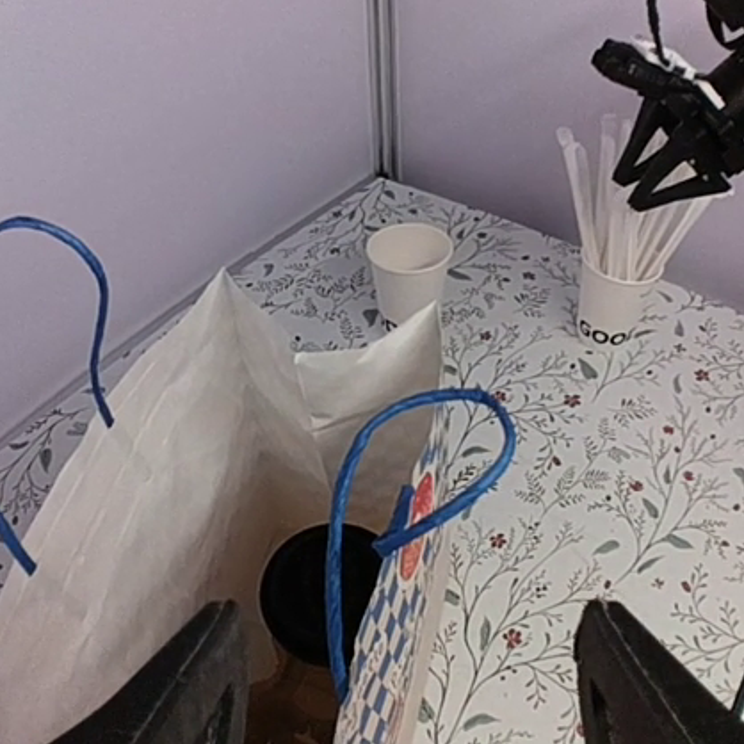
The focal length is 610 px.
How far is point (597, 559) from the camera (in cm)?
46.8
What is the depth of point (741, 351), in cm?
65.1
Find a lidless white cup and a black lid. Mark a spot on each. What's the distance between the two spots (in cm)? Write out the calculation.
Lidless white cup: pixel (410, 253), depth ~ 65.5 cm
Black lid: pixel (292, 593), depth ~ 32.3 cm
Difference across the image ~ 24.2 cm
Depth difference = 65.5 - 32.3 = 33.2 cm
Distance = sqrt(difference across the image**2 + depth difference**2) = sqrt(24.2**2 + 33.2**2) = 41.1 cm
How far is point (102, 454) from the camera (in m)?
0.23
